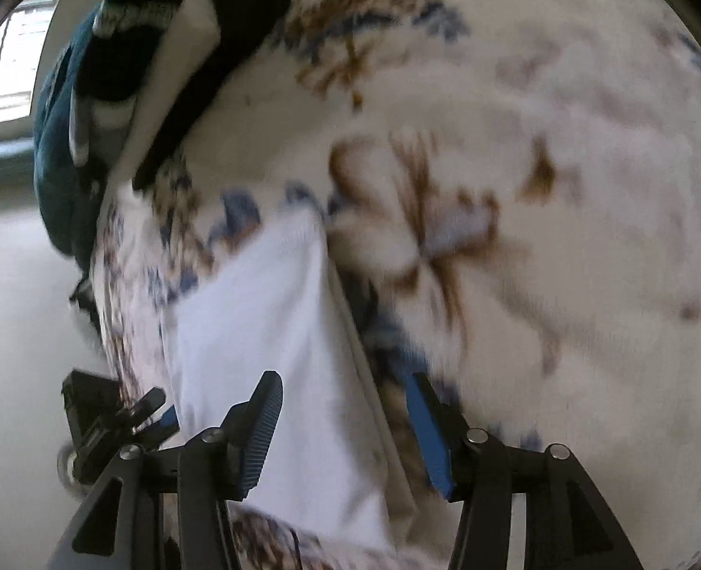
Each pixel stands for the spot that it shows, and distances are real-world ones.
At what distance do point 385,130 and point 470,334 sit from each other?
0.119 meters

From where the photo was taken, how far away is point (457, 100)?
124mm

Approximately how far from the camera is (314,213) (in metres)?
0.179

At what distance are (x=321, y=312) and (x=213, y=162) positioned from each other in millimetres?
182

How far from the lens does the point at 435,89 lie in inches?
5.07

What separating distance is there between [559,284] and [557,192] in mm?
42

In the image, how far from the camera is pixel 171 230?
11.35 inches

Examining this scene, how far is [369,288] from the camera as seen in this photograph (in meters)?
0.166

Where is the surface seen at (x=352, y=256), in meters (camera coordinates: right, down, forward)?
(0.001, -0.017, 0.171)

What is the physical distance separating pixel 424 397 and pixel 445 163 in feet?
0.362

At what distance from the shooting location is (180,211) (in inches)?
10.68

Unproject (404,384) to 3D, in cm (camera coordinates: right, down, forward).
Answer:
(3.1, 5.6, 15.9)

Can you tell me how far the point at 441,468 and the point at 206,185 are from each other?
0.904ft

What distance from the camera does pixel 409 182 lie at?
0.483ft

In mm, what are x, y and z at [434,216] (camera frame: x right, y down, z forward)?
(42, -35, 143)

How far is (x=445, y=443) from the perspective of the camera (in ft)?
0.237

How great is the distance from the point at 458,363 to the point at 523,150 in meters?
0.112

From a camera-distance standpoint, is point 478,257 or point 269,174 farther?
point 269,174

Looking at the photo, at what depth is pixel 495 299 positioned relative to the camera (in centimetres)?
12.9

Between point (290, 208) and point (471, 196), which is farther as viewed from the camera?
point (290, 208)

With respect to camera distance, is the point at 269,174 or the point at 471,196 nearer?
the point at 471,196
